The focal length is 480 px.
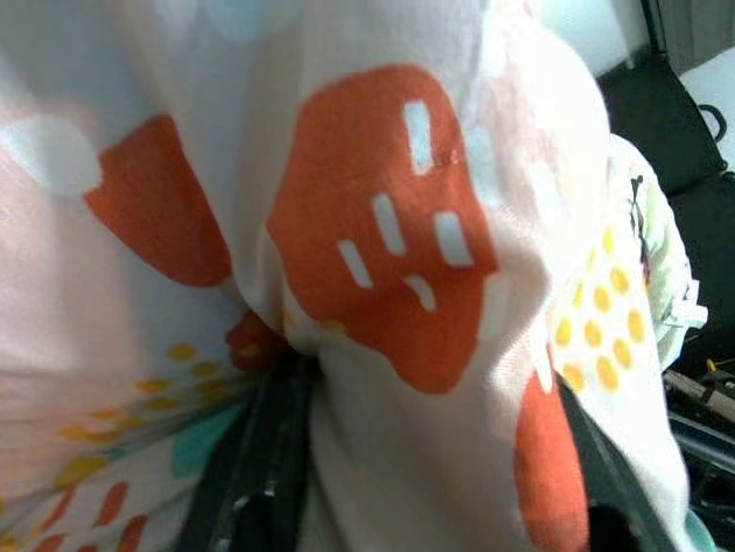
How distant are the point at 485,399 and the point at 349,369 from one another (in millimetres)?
24

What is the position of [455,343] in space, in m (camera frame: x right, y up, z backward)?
(0.012, -0.010, -0.068)

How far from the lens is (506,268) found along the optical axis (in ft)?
0.218

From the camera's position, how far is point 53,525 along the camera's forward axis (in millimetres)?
97

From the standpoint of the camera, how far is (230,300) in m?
0.084

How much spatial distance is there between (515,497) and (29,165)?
81 millimetres

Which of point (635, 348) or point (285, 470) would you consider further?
point (635, 348)

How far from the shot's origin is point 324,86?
0.208ft

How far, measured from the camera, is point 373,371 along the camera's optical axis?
0.254 ft

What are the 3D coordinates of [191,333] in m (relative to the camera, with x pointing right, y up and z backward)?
(-0.031, -0.010, -0.084)

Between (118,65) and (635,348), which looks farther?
(635,348)

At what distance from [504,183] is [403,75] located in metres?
0.020

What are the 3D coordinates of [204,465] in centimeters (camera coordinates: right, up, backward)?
(-2.8, -3.3, -8.4)

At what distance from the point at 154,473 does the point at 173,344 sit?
29 mm

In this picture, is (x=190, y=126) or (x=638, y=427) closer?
(x=190, y=126)

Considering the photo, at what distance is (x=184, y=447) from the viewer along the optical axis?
9.3cm

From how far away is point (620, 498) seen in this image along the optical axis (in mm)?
66

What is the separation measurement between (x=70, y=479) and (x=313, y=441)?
0.174ft

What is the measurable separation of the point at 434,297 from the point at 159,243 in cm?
4.1

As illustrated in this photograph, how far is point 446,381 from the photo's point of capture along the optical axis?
6.7 cm

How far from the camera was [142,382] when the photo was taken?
0.088 meters
